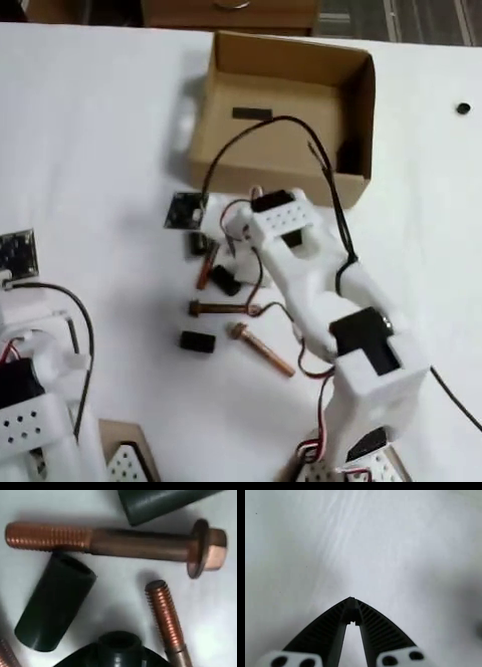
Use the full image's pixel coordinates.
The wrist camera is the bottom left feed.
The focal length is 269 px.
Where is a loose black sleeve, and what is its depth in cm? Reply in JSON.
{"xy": [55, 603], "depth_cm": 10.1}
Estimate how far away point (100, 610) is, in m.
0.114
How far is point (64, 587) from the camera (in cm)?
9.8
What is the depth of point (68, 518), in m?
0.098
